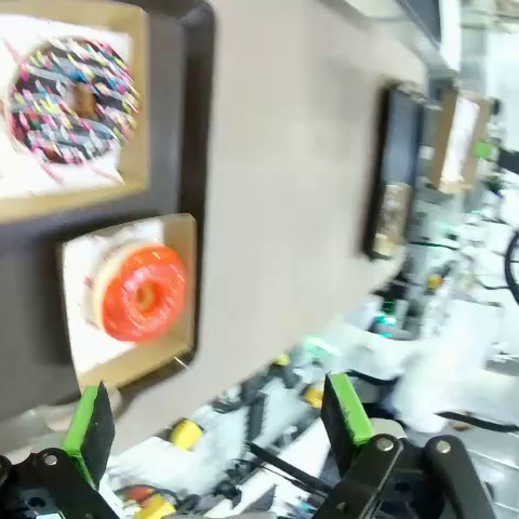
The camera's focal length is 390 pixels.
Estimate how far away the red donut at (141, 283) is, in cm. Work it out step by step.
Actual size ≈ 8.9 cm
Opposite edges: (139, 243), (139, 341)
Apparent size = 341 - 243 = 98 px
Distance from the camera = focal length * actual size / apparent size = 390 * 8.9 / 98 = 35.4 cm
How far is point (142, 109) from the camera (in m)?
0.272
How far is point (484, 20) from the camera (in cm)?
238.7
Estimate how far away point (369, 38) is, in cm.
57.0
